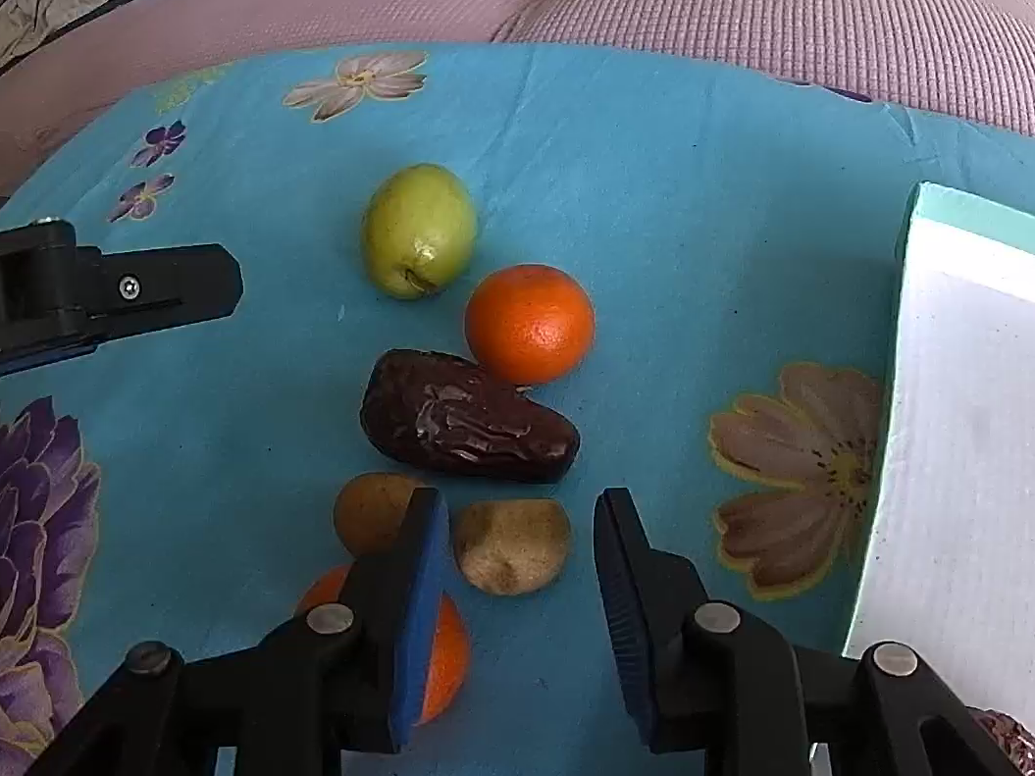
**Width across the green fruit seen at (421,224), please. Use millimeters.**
37

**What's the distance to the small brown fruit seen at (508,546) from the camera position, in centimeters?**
12.4

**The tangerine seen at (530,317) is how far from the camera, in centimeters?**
15.8

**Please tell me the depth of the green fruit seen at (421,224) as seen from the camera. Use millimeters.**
183

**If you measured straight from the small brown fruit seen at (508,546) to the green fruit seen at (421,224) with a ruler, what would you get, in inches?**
4.1

